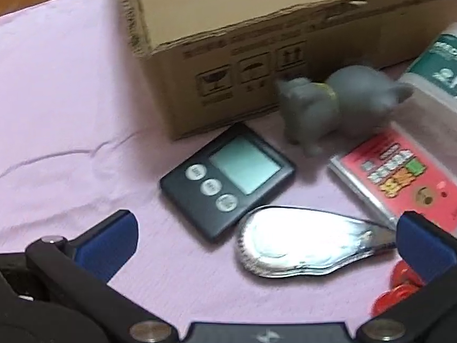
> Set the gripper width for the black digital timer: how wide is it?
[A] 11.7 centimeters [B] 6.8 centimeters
[B] 6.8 centimeters
